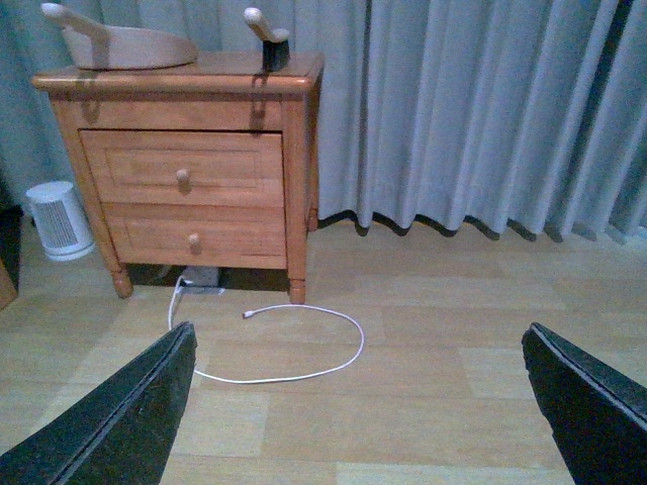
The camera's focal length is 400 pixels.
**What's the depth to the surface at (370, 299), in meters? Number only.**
0.978

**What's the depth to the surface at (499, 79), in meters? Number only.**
0.938

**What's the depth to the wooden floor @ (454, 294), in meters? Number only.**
0.992

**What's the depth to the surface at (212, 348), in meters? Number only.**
0.834

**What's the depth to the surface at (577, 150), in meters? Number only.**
1.020

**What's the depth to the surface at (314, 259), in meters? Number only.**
1.125

